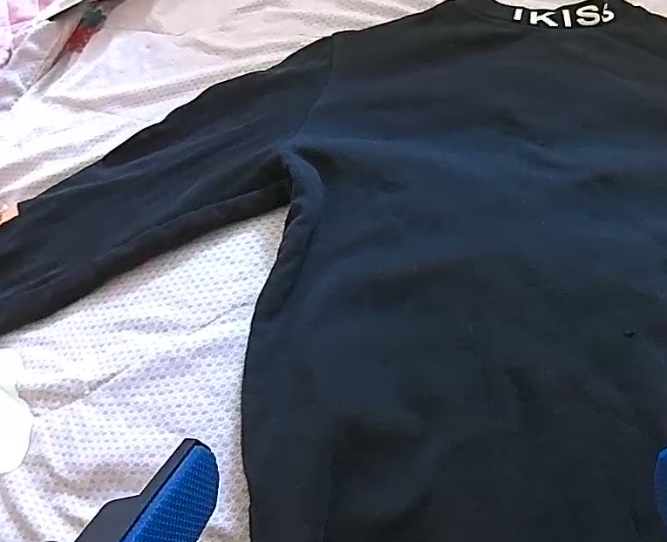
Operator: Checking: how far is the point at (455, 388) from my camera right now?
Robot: roughly 229 millimetres
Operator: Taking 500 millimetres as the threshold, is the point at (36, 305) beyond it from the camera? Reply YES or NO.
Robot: NO
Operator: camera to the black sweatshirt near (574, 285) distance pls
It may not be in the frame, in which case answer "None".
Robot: roughly 245 millimetres
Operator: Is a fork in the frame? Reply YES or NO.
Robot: NO
